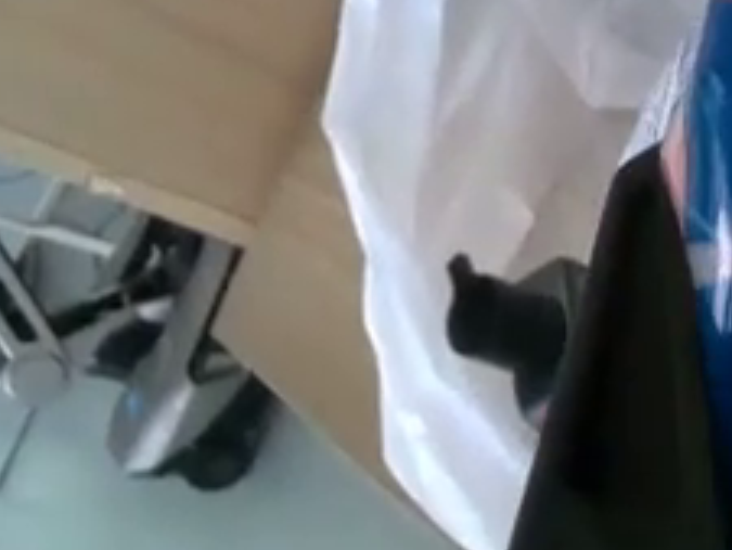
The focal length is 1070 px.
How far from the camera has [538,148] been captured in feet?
1.822

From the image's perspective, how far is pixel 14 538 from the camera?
2.915 m

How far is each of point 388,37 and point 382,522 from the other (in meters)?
1.433

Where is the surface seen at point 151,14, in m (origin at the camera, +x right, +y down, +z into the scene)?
(-0.143, -0.183, 0.793)

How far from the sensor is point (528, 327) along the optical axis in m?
0.386

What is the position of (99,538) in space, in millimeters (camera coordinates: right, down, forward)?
(-563, 580, 2563)

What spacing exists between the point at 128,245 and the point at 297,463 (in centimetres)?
61.5

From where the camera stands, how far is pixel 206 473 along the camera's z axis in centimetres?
212.4

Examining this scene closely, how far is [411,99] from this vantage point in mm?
477

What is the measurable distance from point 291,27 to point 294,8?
0.048ft

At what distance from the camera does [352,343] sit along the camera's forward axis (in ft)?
2.214

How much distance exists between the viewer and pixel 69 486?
2773mm

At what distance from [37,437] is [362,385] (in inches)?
100.03

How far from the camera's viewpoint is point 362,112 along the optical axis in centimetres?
47.4

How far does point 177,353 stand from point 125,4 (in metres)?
1.329

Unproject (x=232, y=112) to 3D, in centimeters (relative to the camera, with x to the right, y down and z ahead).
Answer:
(-9.4, -12.3, 84.3)

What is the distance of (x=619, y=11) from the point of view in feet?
1.684

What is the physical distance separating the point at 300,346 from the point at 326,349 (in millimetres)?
32
